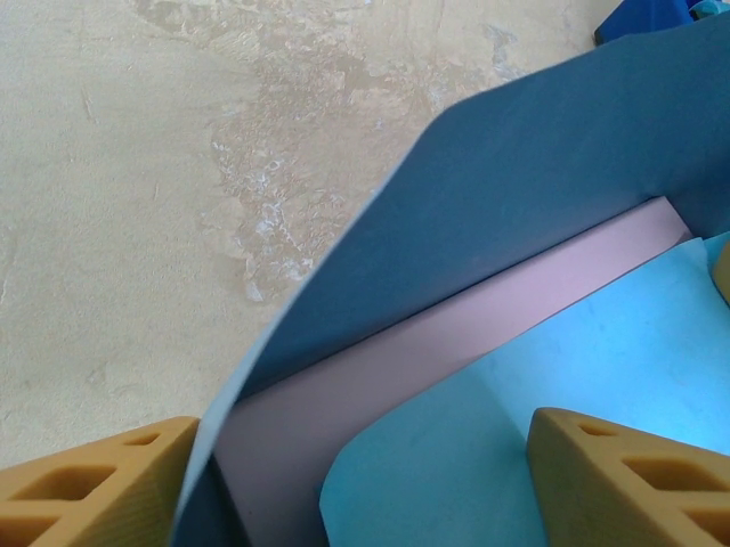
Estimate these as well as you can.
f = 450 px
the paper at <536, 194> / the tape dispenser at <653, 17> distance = 370 mm
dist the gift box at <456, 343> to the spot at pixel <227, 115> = 230 mm
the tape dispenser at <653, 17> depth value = 344 mm
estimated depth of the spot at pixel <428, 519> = 82 mm
